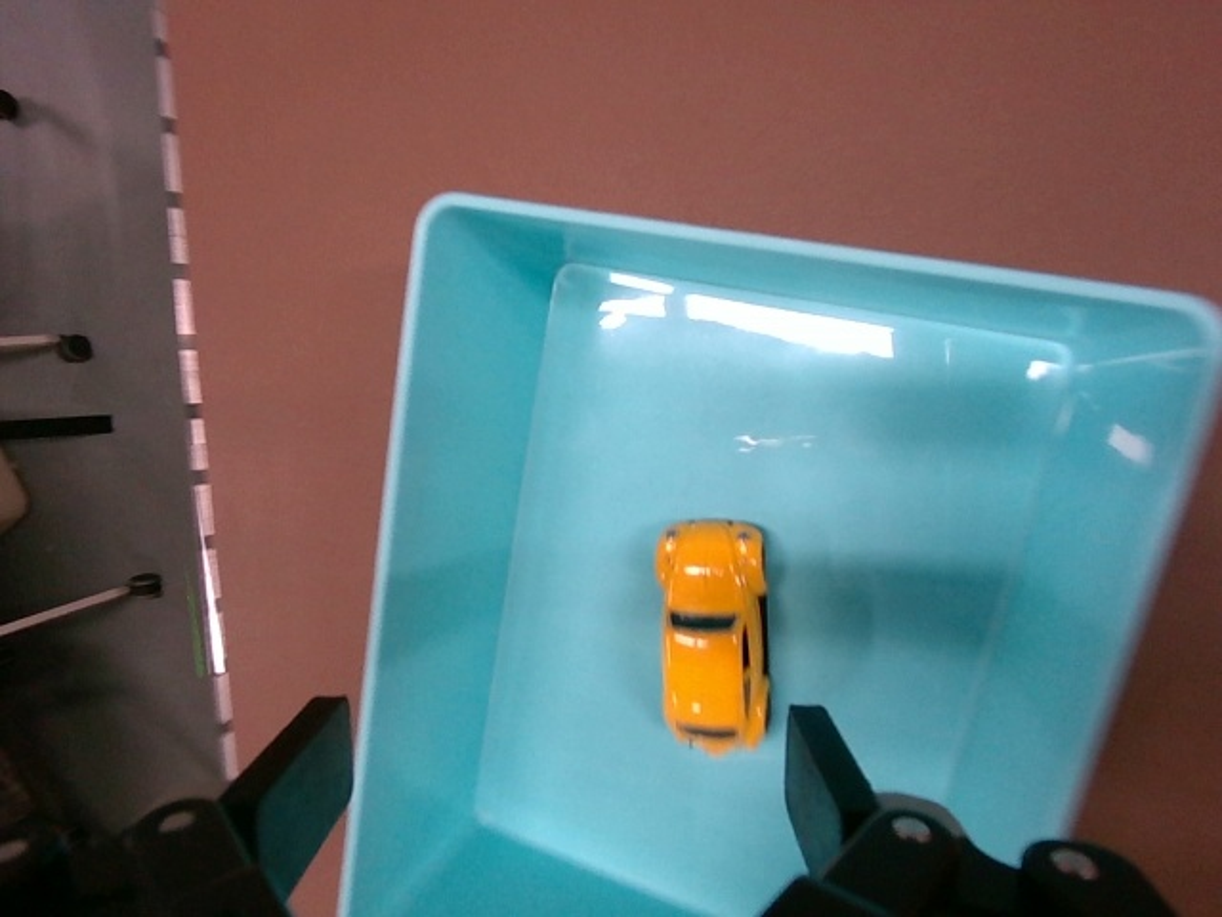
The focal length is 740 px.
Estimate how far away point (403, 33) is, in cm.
35.1
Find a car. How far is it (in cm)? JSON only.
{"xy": [716, 637], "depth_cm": 30.4}
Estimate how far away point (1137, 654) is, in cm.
29.1
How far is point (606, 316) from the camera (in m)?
0.338
